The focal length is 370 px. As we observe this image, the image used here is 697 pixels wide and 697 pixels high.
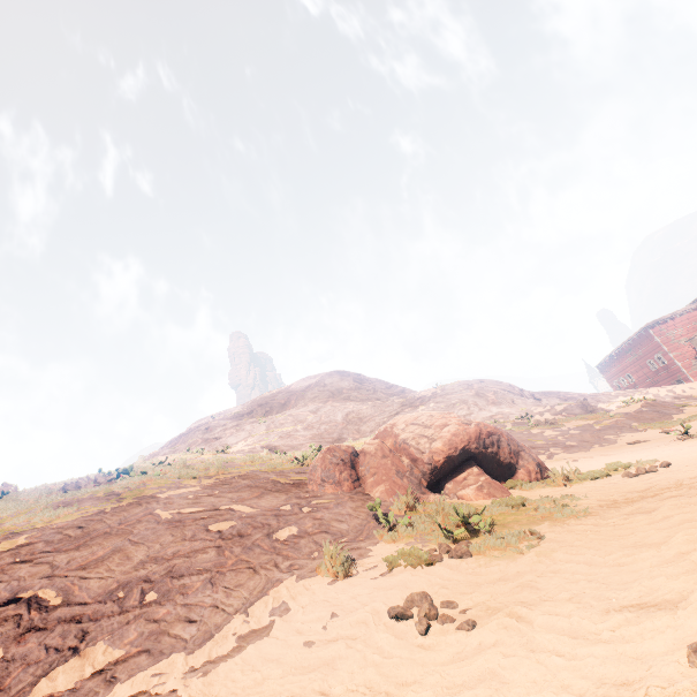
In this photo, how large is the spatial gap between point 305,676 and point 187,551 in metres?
3.30

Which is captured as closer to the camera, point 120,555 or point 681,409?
point 120,555

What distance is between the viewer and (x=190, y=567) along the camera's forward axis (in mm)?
5126

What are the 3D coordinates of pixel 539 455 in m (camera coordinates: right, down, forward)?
(6.16, 3.53, 11.86)

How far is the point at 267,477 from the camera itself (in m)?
9.48

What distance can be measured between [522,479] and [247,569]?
6.25 metres

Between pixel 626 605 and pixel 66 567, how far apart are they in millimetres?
6530

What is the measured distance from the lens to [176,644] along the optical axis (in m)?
3.77

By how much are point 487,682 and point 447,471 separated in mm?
6067

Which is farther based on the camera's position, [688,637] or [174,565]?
[174,565]

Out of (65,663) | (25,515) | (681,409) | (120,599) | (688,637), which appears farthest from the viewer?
(681,409)

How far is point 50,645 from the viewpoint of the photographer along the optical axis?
3819 millimetres

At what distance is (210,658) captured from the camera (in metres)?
3.52

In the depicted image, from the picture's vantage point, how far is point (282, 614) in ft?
13.5

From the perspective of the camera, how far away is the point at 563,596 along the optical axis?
309cm

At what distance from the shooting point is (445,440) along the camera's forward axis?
8418mm

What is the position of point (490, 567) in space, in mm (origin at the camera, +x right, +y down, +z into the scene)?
(1607, 2511, 4159)

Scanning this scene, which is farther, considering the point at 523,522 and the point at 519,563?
the point at 523,522

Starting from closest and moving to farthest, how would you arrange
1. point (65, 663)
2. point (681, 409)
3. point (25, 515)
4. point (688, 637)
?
1. point (688, 637)
2. point (65, 663)
3. point (25, 515)
4. point (681, 409)

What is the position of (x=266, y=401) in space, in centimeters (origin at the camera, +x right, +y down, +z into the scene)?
(-993, 671, 4460)

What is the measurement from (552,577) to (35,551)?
707 centimetres

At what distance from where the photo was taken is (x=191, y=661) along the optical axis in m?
3.48

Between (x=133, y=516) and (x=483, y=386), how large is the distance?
30.5 metres
